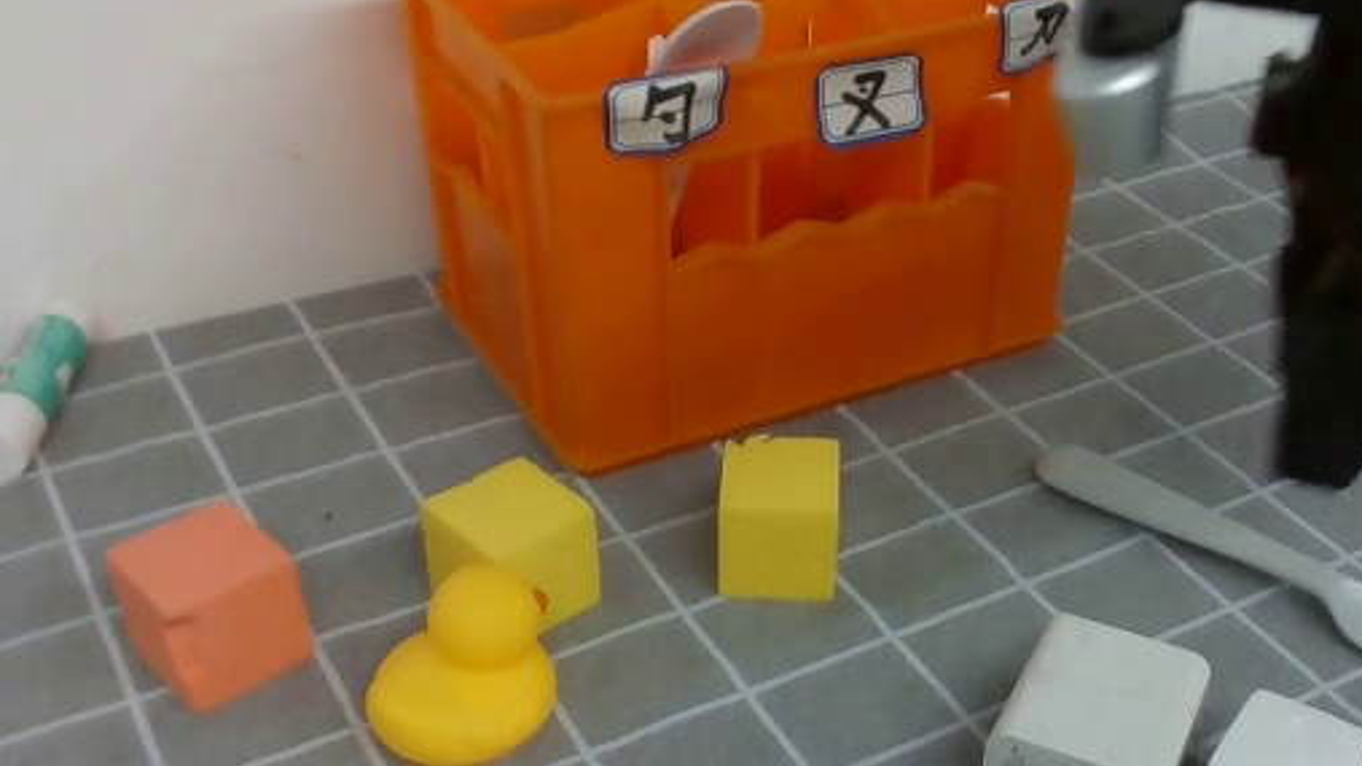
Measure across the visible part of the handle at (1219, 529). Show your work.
Physical span ≈ 10.4 cm
Edges: (1041, 459), (1336, 576)
Apparent span = √((1336 - 1041)² + (576 - 459)²) = 317 px
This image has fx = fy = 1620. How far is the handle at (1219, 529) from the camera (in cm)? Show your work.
Distance from the camera = focal length · physical span / apparent span = 1620 · 10.4 / 317 = 53.1 cm
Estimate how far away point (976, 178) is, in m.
0.55
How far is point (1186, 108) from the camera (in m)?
0.77
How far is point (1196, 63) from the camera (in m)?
0.78
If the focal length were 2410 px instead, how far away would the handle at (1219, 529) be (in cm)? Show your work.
Distance from the camera = focal length · physical span / apparent span = 2410 · 10.4 / 317 = 79.1 cm
